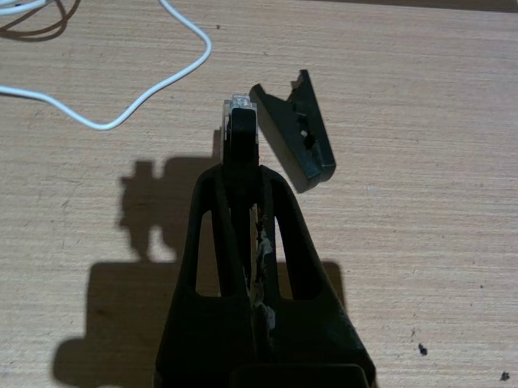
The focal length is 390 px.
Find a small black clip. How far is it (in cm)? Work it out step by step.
Pixel: (292, 126)
Edge pixels: (268, 141), (323, 124)
Size in pixels = √((323 - 268)² + (141 - 124)²) = 58 px
Actual size ≈ 2.7 cm
Distance from the camera = focal length × actual size / size in pixels = 390 × 2.7 / 58 = 18.2 cm
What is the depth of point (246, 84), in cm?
20.9
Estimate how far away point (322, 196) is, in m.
0.20
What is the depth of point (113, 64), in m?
0.21
